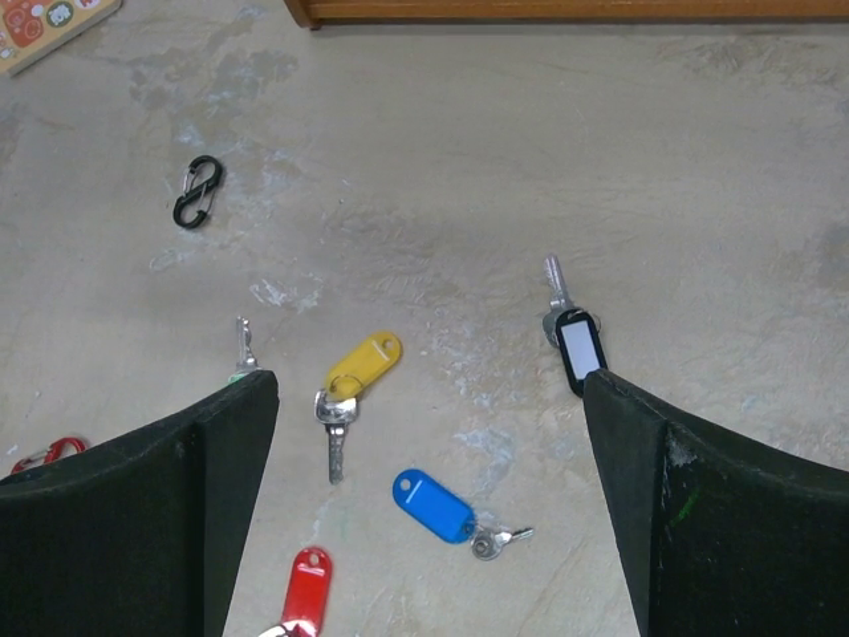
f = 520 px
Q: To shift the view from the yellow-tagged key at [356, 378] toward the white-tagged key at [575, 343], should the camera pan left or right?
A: right
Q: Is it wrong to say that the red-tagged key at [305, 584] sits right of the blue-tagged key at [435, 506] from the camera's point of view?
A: yes
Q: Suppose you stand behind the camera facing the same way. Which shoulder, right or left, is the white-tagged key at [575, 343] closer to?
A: right
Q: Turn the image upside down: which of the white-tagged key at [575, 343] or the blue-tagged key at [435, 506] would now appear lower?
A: the white-tagged key
